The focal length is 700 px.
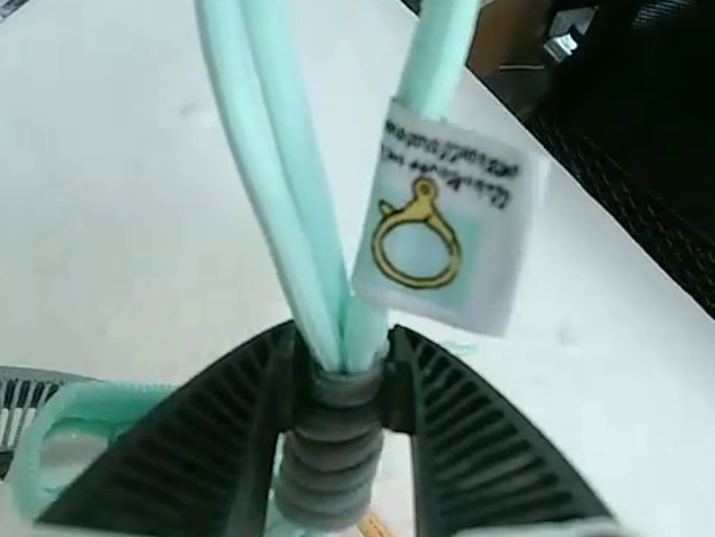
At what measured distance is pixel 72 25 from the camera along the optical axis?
470mm

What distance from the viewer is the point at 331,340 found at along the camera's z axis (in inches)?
4.91

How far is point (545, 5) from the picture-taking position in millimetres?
1633

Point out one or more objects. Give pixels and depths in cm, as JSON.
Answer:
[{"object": "mint loop strap", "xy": [265, 87], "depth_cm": 10.5}, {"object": "white label", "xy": [450, 218], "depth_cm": 10.6}]

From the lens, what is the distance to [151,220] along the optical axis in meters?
0.42

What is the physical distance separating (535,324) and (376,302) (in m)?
0.36

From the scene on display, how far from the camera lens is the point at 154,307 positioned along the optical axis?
1.309 ft

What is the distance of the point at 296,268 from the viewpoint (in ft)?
0.39

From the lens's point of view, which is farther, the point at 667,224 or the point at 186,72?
the point at 667,224

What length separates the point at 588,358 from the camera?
45.9 centimetres

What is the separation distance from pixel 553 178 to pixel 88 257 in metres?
0.33

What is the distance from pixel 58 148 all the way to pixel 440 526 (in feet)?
1.32

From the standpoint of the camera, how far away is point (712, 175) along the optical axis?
617 millimetres

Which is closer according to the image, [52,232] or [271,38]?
[271,38]

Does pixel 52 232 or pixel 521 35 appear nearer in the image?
pixel 52 232

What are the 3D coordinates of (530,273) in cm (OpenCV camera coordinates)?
(11.9, 0.3, 48.0)

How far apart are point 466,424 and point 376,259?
0.03 m

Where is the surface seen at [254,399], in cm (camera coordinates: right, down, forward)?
(-1.6, 2.1, 11.2)
